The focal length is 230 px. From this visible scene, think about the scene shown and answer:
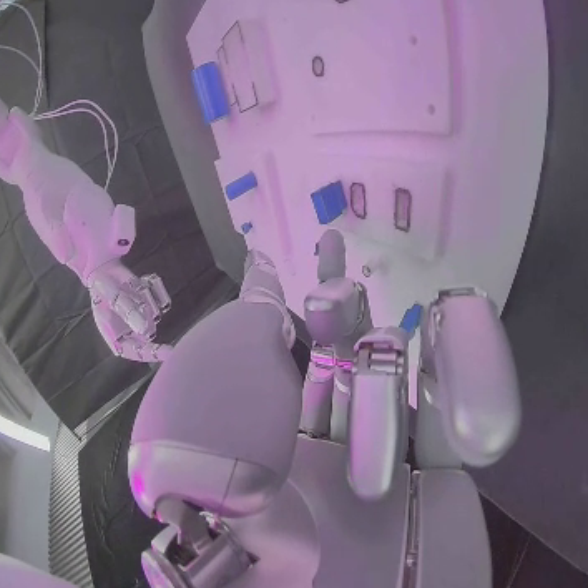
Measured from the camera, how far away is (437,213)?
0.383ft

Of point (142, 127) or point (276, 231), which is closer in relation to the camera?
point (276, 231)

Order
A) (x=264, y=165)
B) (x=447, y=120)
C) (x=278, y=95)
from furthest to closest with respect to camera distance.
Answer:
(x=264, y=165) → (x=278, y=95) → (x=447, y=120)

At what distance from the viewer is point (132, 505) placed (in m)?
0.62

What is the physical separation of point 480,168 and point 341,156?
99 millimetres

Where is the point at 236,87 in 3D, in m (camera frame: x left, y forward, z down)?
(0.058, 0.192, -0.170)

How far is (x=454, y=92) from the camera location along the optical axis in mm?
81

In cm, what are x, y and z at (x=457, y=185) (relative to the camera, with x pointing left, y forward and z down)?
(-9.3, 10.4, -5.1)

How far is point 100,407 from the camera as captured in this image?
38.90 inches

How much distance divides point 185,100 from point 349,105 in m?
0.40

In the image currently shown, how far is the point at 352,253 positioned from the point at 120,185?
3.568 ft

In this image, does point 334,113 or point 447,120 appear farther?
point 334,113

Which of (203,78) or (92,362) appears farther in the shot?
(92,362)

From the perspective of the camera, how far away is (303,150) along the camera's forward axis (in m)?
0.19

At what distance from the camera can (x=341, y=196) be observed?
17.2 centimetres

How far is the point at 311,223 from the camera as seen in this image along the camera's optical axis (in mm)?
231

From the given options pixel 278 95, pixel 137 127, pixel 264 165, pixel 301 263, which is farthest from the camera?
pixel 137 127

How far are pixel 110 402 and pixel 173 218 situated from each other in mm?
935

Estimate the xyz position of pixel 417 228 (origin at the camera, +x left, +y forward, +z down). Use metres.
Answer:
(-0.080, 0.132, -0.035)

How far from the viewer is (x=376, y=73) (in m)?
0.10

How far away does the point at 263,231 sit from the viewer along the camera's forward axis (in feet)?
1.02

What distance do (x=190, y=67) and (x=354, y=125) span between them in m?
0.34

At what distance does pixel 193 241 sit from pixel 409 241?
3.891 ft
